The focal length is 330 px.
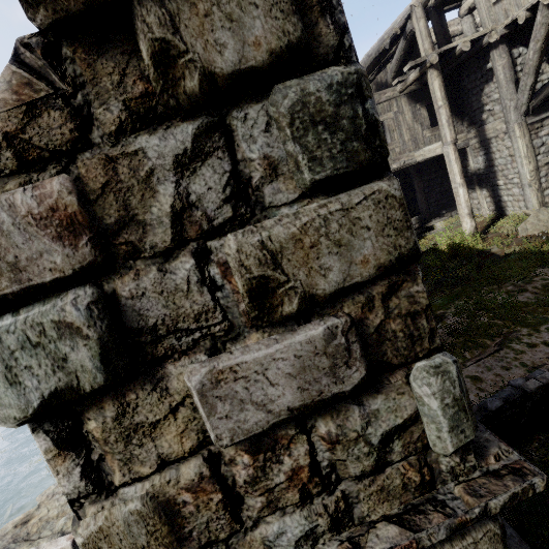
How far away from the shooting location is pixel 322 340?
6.54ft

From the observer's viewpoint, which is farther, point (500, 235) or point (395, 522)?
point (500, 235)

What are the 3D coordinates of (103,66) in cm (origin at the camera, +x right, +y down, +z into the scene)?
(-89, -108, 169)

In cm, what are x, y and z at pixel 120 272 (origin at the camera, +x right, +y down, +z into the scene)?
(-86, -1, 185)

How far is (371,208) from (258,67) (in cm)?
99

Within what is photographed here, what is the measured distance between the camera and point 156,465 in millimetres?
2045

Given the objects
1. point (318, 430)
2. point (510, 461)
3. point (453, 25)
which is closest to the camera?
point (318, 430)

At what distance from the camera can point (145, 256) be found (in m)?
1.86

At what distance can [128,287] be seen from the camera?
1.87 metres

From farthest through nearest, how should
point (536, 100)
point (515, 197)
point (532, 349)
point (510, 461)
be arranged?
1. point (515, 197)
2. point (536, 100)
3. point (532, 349)
4. point (510, 461)

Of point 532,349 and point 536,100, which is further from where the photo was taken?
point 536,100

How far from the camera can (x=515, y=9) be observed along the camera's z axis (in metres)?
9.47

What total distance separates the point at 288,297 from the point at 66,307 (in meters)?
1.20

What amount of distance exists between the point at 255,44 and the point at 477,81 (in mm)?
13866

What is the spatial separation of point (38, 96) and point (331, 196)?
5.36 ft

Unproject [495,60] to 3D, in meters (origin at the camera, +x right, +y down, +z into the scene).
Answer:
(7.30, -7.07, 10.56)

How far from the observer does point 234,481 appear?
6.97 ft

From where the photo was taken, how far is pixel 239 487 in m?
2.14

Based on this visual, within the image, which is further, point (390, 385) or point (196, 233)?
point (390, 385)

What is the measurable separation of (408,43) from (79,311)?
44.9 feet

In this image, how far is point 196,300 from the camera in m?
1.93

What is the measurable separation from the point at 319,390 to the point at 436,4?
1627cm

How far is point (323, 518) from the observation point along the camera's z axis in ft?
7.37
